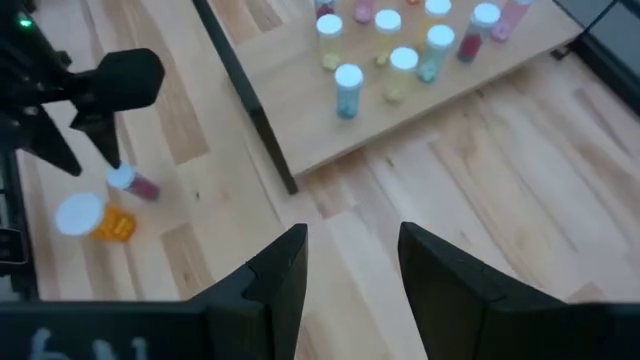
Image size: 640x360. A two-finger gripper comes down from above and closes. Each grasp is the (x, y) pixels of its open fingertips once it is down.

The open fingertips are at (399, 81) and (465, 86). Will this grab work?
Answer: No

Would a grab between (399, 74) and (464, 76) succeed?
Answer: No

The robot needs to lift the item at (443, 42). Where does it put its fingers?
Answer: [[411, 50], [455, 63]]

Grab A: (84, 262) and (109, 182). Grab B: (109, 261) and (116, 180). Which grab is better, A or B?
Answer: A

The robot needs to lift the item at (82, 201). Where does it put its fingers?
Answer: [[83, 250], [114, 192]]

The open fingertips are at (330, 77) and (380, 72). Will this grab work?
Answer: No

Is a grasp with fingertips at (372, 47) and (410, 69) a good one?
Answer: No

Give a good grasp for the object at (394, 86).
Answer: [[377, 74], [421, 83]]

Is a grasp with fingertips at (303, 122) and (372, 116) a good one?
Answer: No

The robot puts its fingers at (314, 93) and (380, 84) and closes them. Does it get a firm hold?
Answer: Yes

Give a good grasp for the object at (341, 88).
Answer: [[325, 94], [371, 95]]

